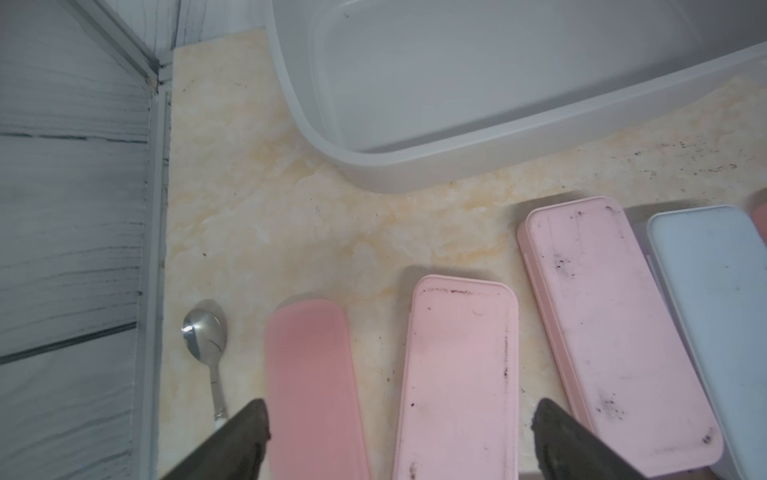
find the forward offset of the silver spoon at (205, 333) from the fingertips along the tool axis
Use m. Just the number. 0.122
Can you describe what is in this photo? A spoon, several flat pink and pale blue rectangular objects and a big open container sit on a marble-patterned surface, with dark gripper tips at the bottom edge.
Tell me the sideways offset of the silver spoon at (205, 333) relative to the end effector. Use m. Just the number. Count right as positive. -0.167
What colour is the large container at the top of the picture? Light grey.
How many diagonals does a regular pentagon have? A regular pentagon has five diagonals.
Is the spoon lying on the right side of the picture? No, it's on the left.
